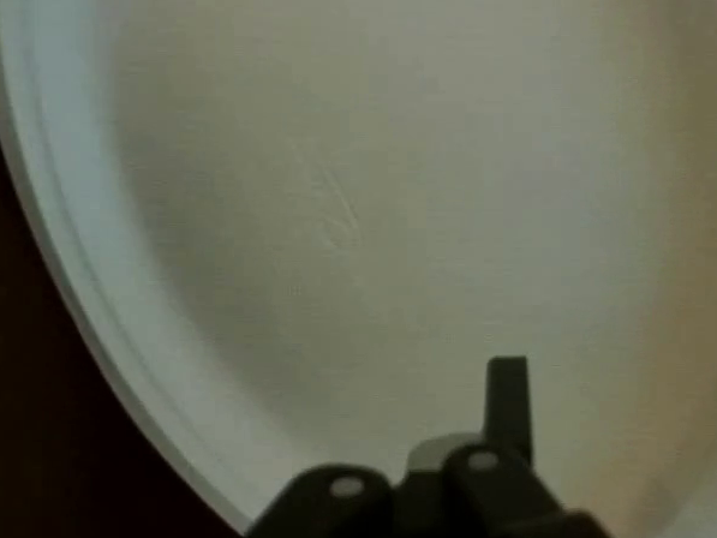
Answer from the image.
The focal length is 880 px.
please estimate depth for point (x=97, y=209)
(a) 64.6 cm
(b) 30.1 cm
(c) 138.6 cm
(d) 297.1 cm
b
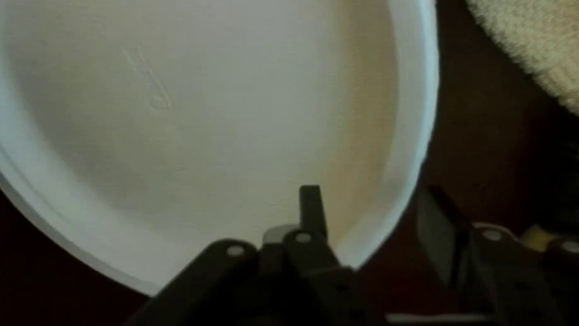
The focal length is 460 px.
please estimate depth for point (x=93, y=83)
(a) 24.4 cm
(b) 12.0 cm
a
